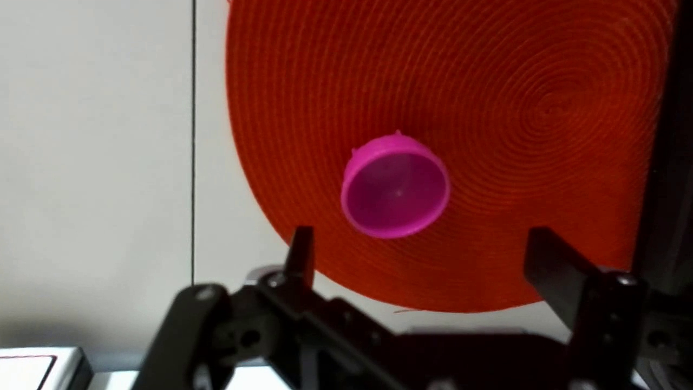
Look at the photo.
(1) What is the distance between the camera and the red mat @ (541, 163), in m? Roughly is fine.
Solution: Its depth is about 0.25 metres.
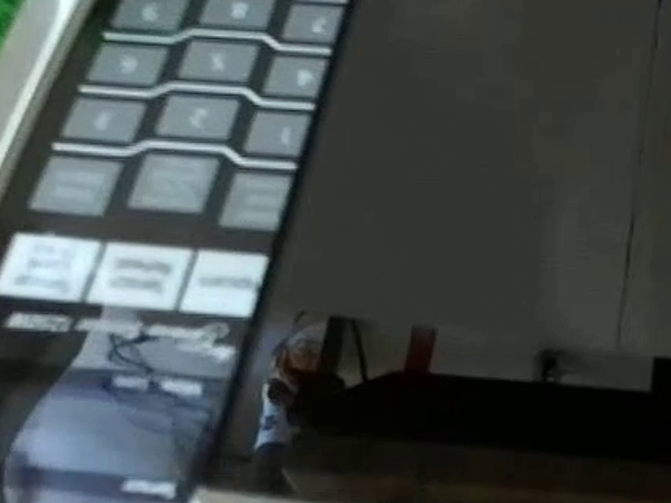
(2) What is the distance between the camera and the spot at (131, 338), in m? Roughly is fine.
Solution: Its depth is about 0.24 metres.
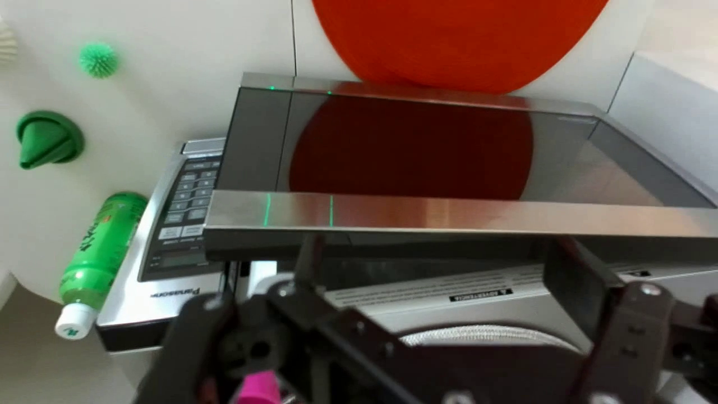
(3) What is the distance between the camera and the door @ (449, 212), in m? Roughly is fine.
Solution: Its depth is about 0.30 metres.
